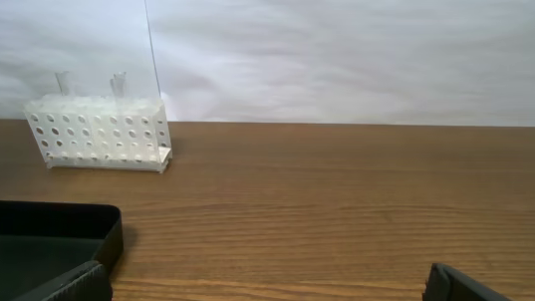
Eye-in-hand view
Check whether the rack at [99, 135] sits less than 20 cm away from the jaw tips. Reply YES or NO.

NO

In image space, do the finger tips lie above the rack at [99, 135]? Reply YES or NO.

NO

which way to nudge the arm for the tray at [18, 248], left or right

Left

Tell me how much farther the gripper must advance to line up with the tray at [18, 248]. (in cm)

15.7 cm

